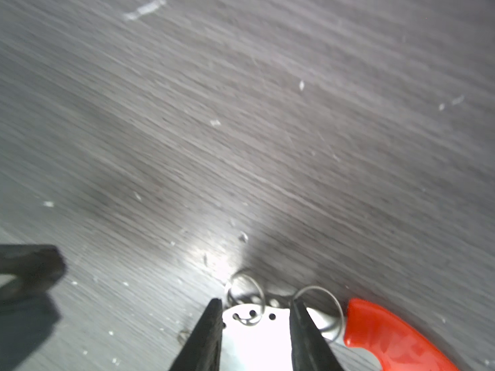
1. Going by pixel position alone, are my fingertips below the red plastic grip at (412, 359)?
No.
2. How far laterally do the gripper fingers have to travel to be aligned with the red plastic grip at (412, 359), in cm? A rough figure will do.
Right by 7 cm.
